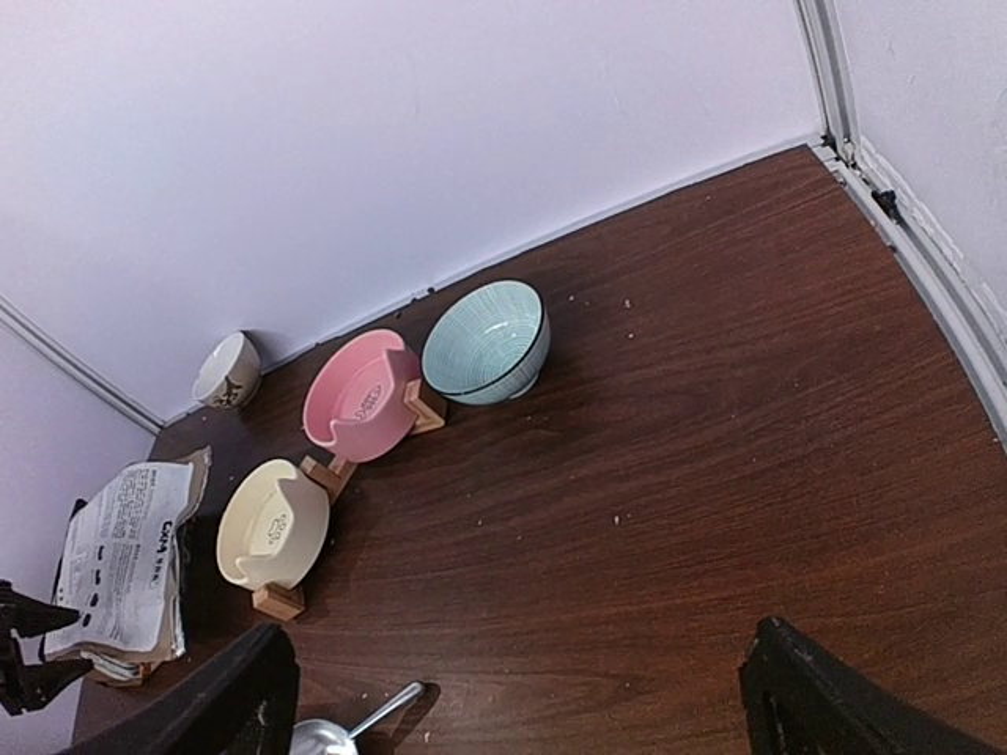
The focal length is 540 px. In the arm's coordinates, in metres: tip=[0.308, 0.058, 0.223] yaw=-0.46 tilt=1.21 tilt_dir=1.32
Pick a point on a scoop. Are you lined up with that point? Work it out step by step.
Scoop: pixel (317, 735)
Going straight down, the gripper lands at: (715, 712)
Error right in the picture: about -0.269 m
Error up in the picture: about -0.007 m
Picture right, in the arm's axes = (cos(yaw), sin(yaw)) = (cos(-0.46), sin(-0.46)) = (0.896, -0.444)
Picture up, in the arm's axes = (-sin(yaw), cos(yaw)) = (0.444, 0.896)
Move = error right * picture right + error up * picture up = -0.269 * (0.896, -0.444) + (-0.007) * (0.444, 0.896) = (-0.244, 0.113) m
Goal = tip + move = (0.308, 0.058) + (-0.244, 0.113) = (0.064, 0.171) m
Distance to move = sqrt((-0.244)^2 + 0.113^2) = 0.269 m
Lined up (within 0.02 m)? 0.269 >= 0.02, so no
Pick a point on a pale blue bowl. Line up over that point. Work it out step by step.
Pale blue bowl: pixel (488, 345)
Going straight down, the gripper lands at: (715, 712)
Error right in the picture: about -0.122 m
Error up in the picture: about 0.301 m
Picture right, in the arm's axes = (cos(yaw), sin(yaw)) = (cos(-0.46), sin(-0.46)) = (0.896, -0.444)
Picture up, in the arm's axes = (-sin(yaw), cos(yaw)) = (0.444, 0.896)
Move = error right * picture right + error up * picture up = -0.122 * (0.896, -0.444) + 0.301 * (0.444, 0.896) = (0.024, 0.324) m
Goal = tip + move = (0.308, 0.058) + (0.024, 0.324) = (0.332, 0.382) m
Distance to move = sqrt(0.024^2 + 0.324^2) = 0.325 m
Lined up before moving (within 0.02 m)? 0.325 >= 0.02, so no
